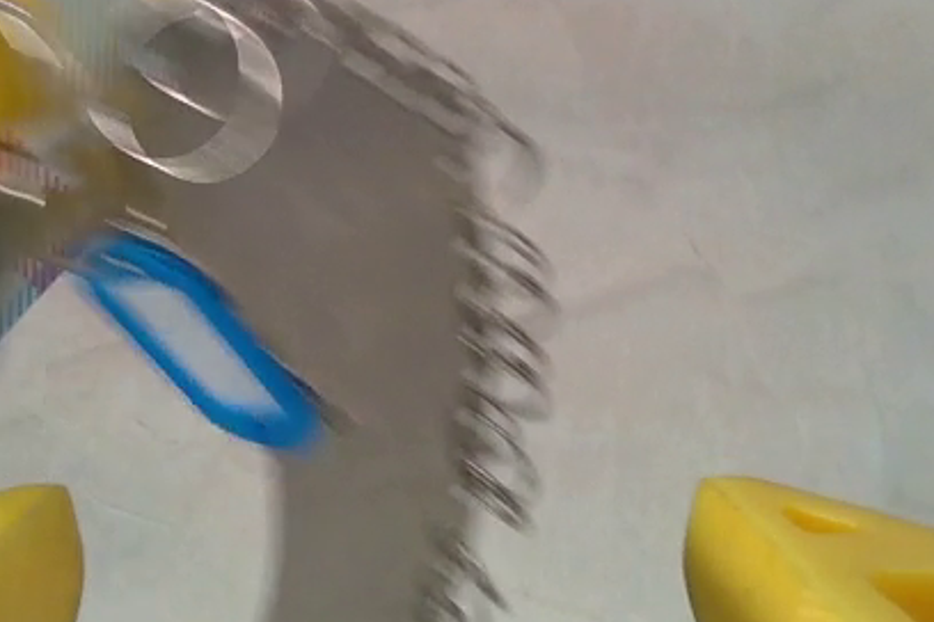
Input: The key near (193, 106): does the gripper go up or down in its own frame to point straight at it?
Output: up
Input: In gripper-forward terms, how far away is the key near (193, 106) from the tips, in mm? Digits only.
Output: 44
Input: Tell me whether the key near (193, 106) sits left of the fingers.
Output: Yes
